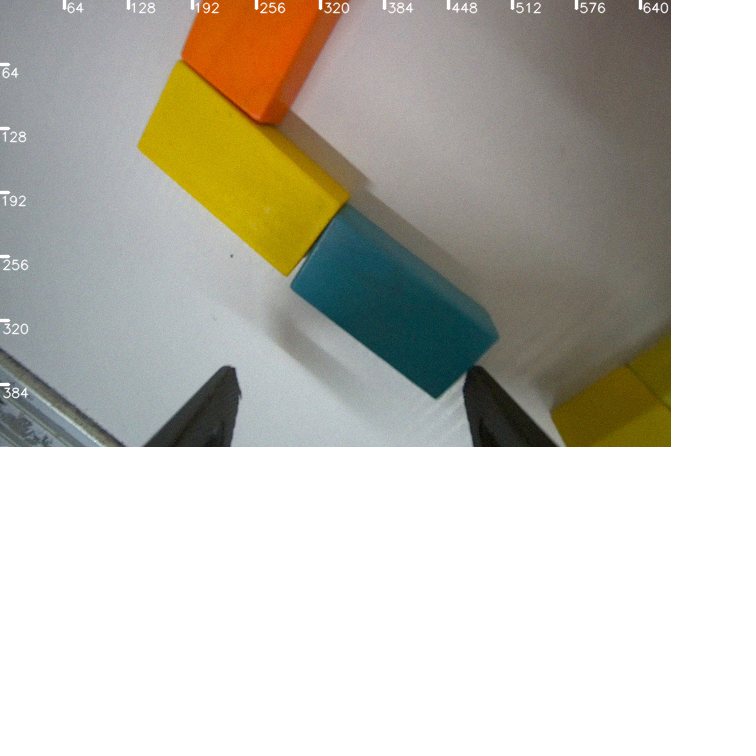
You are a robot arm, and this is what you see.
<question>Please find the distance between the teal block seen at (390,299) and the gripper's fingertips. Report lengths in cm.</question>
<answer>about 3.4 centimeters</answer>
